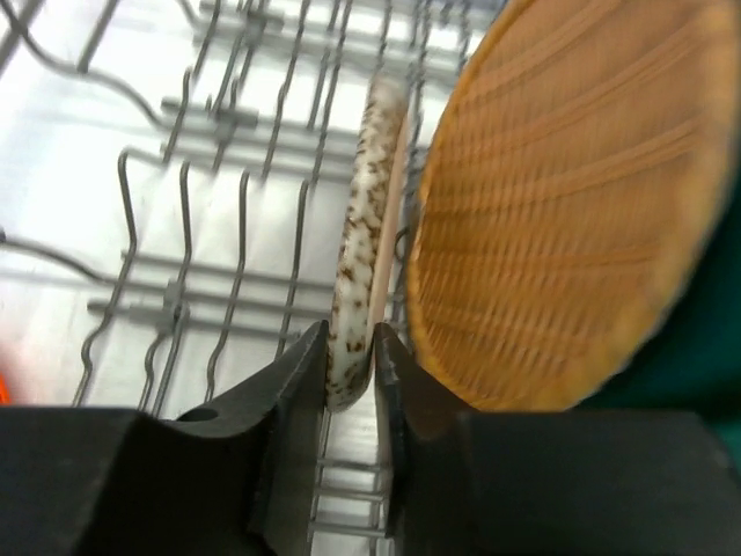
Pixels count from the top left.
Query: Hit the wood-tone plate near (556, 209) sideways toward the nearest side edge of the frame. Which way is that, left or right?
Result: right
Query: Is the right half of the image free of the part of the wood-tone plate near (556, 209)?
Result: no
